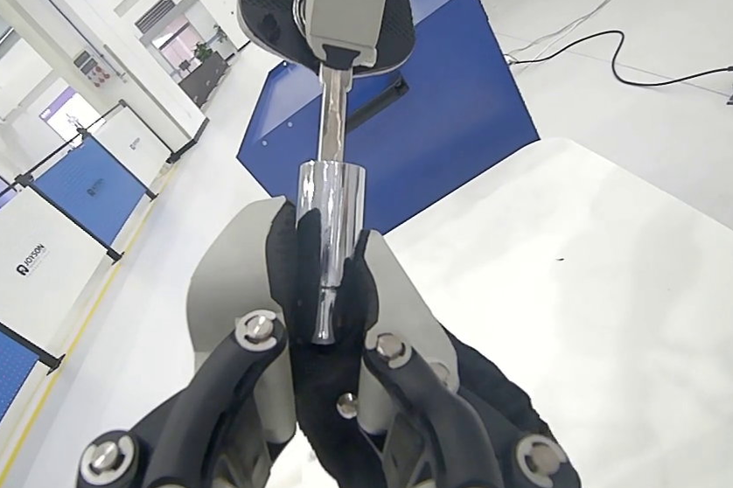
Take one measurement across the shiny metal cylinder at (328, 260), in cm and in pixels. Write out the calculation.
True span ≈ 5.2 cm
Endpoints: (325, 343), (332, 160)
Span in the image = √((332 − 325)² + (343 − 160)²) = 183 px
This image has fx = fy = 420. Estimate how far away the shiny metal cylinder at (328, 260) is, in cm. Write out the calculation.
Distance = focal length × true span ÷ span in the image = 420 × 5.2 ÷ 183 = 11.9 cm
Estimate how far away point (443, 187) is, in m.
0.683
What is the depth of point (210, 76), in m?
7.320
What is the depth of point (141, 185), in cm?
538.7
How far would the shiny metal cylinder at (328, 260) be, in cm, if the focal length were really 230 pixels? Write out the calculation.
Distance = focal length × true span ÷ span in the image = 230 × 5.2 ÷ 183 = 6.5 cm
